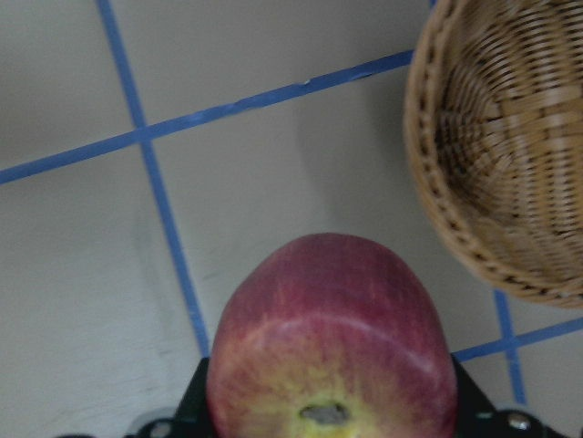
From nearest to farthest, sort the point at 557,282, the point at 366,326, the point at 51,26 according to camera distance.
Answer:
1. the point at 366,326
2. the point at 557,282
3. the point at 51,26

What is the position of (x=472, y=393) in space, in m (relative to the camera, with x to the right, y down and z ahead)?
(0.051, 0.050, 0.121)

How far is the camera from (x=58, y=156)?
0.319 meters

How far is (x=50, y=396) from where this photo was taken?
0.344 metres

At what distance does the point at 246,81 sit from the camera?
1.028ft

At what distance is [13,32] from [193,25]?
13.3 cm

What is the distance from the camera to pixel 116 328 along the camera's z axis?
1.105 ft

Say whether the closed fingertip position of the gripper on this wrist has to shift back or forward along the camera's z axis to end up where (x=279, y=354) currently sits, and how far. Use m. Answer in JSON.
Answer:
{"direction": "back", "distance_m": 0.043}

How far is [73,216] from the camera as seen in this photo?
325mm

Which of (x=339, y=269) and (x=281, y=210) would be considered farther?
(x=281, y=210)

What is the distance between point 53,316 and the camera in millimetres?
335

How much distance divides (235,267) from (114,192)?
10.9cm

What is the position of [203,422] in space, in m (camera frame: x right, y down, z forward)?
(-0.026, 0.058, 0.122)

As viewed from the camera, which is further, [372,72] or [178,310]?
[178,310]

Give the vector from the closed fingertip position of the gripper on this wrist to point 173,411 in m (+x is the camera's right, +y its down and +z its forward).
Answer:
(-0.109, 0.099, 0.184)

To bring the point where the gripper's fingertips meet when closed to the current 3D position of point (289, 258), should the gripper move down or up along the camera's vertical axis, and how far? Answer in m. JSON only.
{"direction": "up", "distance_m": 0.045}

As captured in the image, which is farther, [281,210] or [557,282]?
[281,210]

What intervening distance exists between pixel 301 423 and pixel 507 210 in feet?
0.850

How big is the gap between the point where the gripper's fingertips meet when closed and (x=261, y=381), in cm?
4.7

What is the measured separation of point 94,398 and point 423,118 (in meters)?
0.329

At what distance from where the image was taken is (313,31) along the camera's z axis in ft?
1.014

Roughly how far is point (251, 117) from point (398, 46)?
120mm

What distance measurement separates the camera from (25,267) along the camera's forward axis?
1.083 feet

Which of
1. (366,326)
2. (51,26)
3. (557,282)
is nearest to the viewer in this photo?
(366,326)

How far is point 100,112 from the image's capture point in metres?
0.316

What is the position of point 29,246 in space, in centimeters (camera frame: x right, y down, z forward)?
(-20.5, 2.2, 32.8)

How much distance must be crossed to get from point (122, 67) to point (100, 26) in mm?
33
